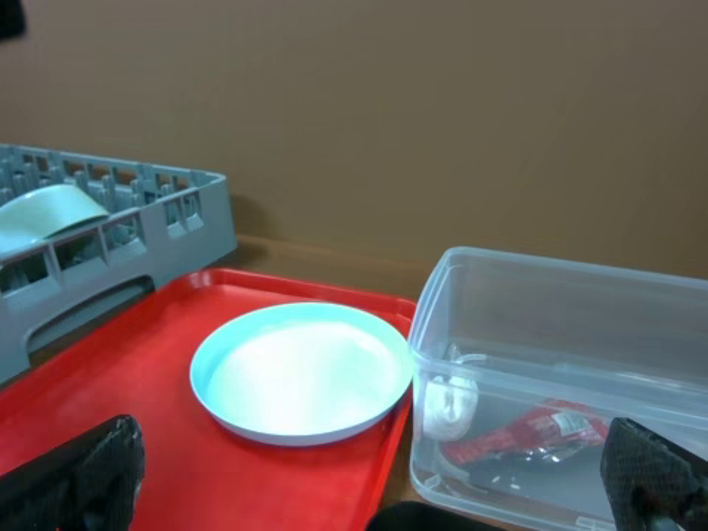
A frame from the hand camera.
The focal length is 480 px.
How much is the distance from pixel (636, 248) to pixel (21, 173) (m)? approx. 0.904 m
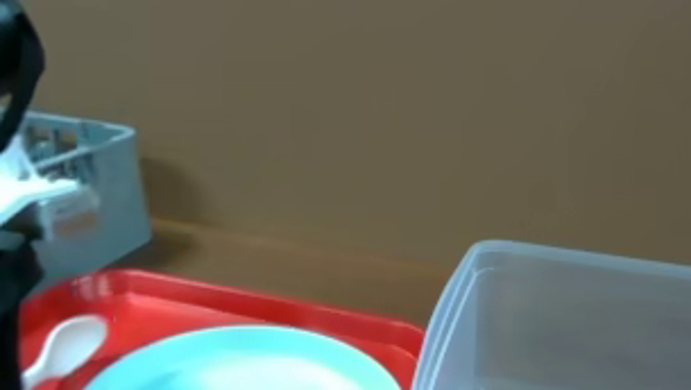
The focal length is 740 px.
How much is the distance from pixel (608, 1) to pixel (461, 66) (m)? approx. 0.116 m
